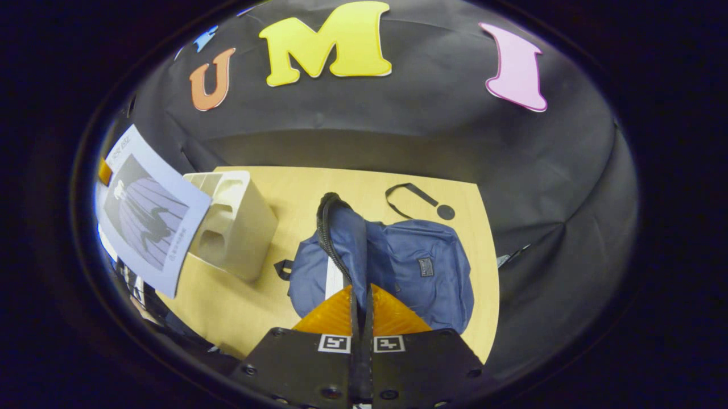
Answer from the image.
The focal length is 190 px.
### Please report the distance between the lens and the blue schoolbag located at 398,267.
375 millimeters

### what is distance of the pale wooden desk located at 239,307 to the camera
374 millimeters

### Work out how far pixel 442,298 is from the camera's viewpoint.
334 millimeters

